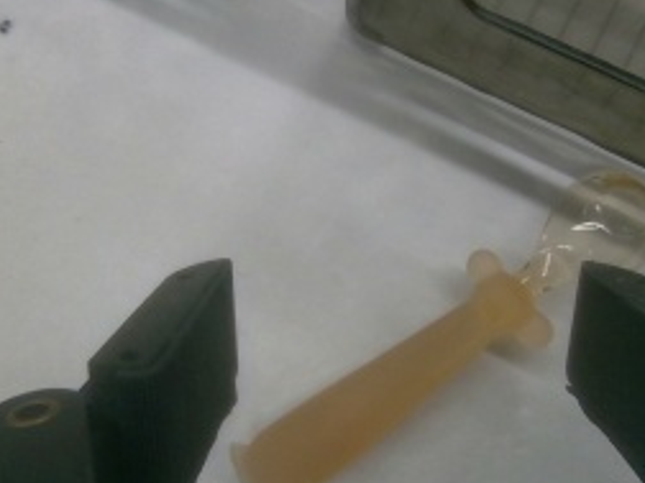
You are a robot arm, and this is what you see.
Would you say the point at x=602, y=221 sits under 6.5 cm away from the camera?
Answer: No
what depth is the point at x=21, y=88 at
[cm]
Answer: Looks like 17.4 cm.
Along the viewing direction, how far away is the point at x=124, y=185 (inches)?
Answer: Roughly 6.4 in.
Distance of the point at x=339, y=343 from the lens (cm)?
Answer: It's about 14.5 cm away.
